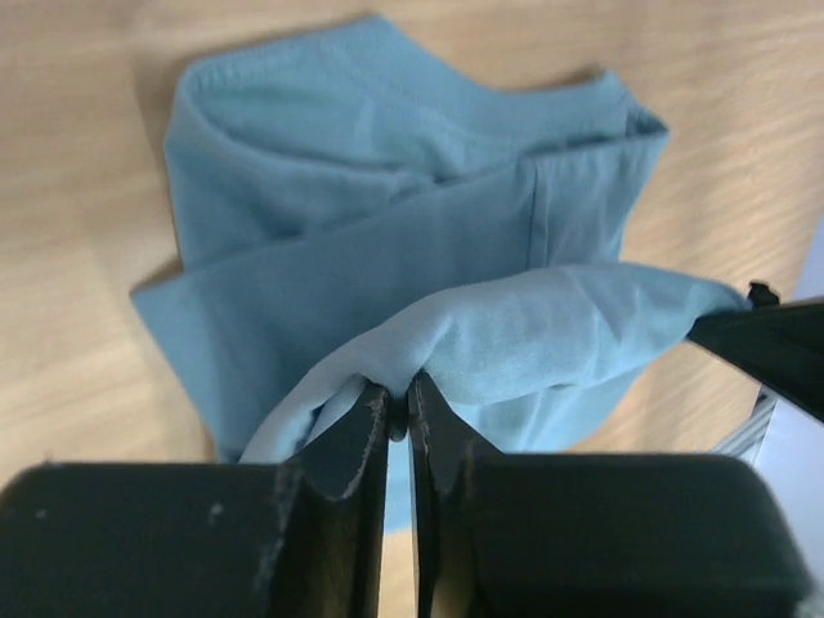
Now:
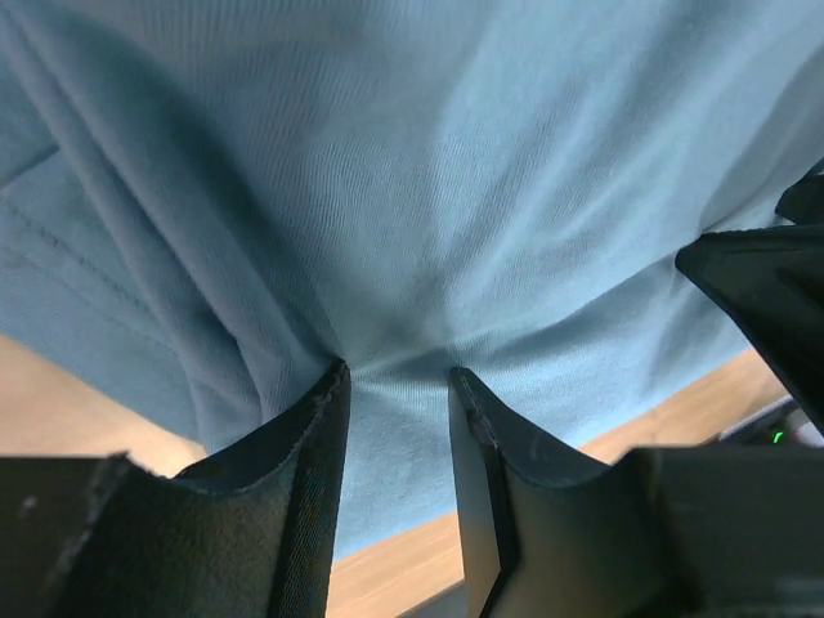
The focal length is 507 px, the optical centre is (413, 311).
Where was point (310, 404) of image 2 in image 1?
on the gripper
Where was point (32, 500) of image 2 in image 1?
on the gripper
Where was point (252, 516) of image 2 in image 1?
on the gripper
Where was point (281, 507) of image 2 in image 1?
on the gripper
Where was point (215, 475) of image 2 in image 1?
on the gripper
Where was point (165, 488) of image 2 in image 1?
on the gripper
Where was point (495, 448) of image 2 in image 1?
on the gripper
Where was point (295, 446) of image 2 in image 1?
on the gripper
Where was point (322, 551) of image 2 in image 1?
on the gripper
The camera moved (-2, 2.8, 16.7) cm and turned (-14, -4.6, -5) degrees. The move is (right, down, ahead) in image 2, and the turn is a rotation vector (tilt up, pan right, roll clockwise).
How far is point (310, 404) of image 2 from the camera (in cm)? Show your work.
Same point in image 1: it moves with the camera, so can't triangulate
Depth by eye ≈ 10.9 cm
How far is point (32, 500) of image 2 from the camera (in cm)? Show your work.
Same point in image 1: it moves with the camera, so can't triangulate
Depth by eye ≈ 3.1 cm
